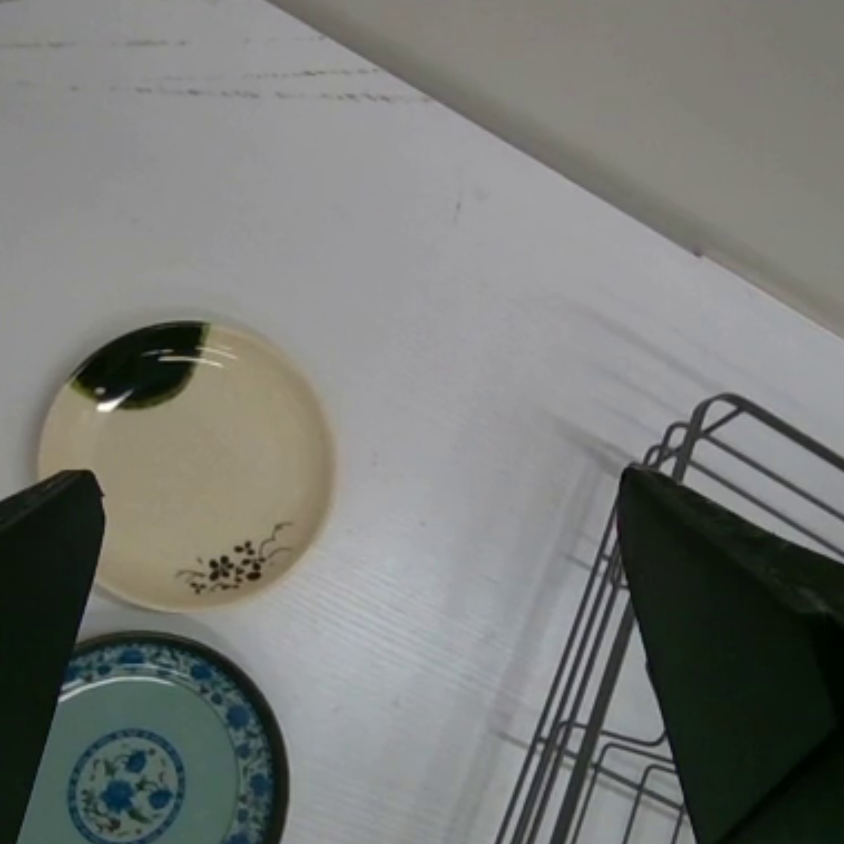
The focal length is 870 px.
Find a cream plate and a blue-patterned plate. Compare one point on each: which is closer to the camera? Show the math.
Cream plate: pixel (199, 430), depth ~ 46.3 cm
Blue-patterned plate: pixel (154, 813), depth ~ 41.2 cm
Comparison: 41.2 < 46.3
Closer to the camera: blue-patterned plate
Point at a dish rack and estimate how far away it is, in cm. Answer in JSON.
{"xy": [595, 802], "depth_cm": 49.0}
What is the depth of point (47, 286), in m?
0.458
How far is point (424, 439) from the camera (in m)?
0.510
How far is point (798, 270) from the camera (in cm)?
60.8
